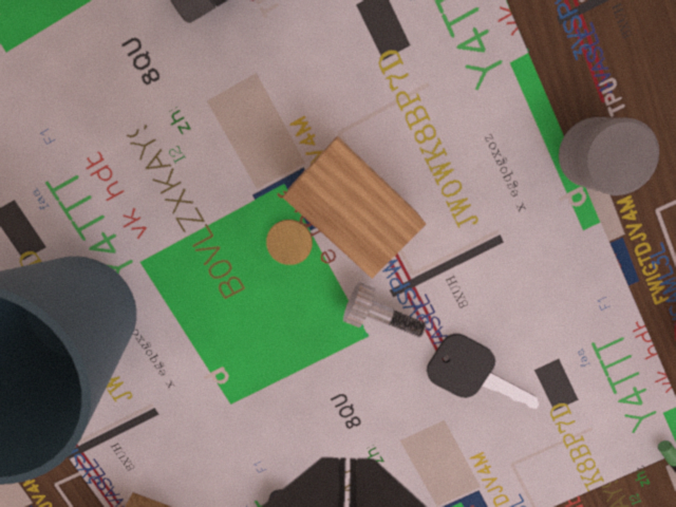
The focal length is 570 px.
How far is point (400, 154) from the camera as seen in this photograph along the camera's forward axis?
25.0 cm

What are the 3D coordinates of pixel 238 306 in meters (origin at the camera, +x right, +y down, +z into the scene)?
(-0.047, 0.025, 0.267)

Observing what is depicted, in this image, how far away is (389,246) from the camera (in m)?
0.229

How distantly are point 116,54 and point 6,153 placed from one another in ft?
0.218

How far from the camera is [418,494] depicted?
0.291m

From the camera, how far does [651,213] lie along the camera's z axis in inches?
10.15

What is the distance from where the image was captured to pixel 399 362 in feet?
0.897

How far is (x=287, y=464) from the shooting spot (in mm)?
287

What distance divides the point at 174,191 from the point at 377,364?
0.124 meters

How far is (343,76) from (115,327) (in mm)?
140

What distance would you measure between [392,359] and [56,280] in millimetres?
150

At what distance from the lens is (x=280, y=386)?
27.7 centimetres

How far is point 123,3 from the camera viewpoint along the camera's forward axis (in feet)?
0.771

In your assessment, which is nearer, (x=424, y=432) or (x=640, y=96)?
(x=640, y=96)

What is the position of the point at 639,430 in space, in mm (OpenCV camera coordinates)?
(149, 87, 282)

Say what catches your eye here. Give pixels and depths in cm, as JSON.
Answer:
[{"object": "bolt", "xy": [378, 312], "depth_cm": 25.3}, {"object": "block", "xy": [354, 207], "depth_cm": 22.5}, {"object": "key", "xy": [470, 370], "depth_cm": 27.1}, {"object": "cylinder", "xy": [609, 154], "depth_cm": 22.2}, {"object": "cup", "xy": [44, 363], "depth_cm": 25.9}, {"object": "coin", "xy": [288, 242], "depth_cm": 25.7}]

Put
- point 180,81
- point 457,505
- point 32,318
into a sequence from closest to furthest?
1. point 180,81
2. point 32,318
3. point 457,505

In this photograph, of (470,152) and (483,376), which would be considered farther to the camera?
(483,376)
